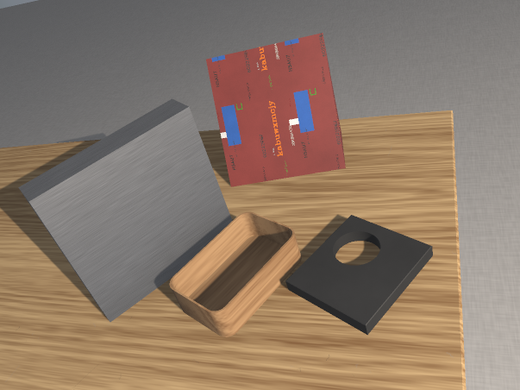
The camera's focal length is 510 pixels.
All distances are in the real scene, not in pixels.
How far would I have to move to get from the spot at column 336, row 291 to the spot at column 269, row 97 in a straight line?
approximately 23 cm

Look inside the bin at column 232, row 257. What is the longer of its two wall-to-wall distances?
approximately 10 cm

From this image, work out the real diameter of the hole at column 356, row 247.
approximately 4 cm

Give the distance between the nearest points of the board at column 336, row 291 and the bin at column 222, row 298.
approximately 1 cm

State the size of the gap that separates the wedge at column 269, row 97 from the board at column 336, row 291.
approximately 9 cm

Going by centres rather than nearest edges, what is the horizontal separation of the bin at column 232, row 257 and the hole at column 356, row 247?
approximately 10 cm

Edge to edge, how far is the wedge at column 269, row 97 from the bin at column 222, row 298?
approximately 8 cm

